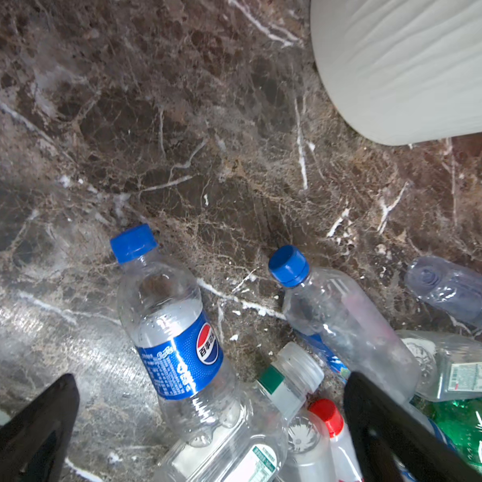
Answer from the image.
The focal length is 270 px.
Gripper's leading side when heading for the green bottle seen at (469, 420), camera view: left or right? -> Right.
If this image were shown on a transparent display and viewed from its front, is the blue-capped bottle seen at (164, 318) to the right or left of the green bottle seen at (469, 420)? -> Left.
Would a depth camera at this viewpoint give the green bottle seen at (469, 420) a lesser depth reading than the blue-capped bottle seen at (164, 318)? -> No.
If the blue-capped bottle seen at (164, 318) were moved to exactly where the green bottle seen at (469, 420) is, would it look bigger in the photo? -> No.
